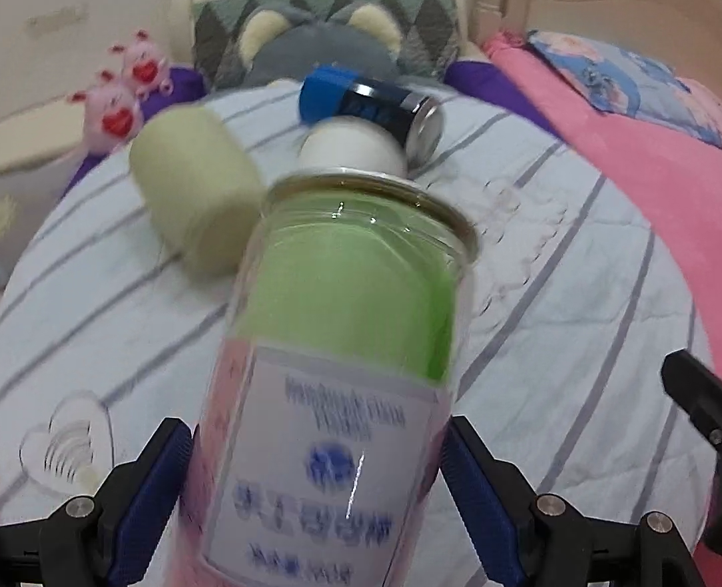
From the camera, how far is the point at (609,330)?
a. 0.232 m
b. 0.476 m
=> a
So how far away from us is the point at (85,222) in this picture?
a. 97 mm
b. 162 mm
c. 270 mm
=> c
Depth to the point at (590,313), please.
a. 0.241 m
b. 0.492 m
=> a
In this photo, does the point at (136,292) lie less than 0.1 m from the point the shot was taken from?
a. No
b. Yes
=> a
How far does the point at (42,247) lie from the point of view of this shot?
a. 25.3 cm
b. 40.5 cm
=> a
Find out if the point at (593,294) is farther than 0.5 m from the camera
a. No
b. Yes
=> a
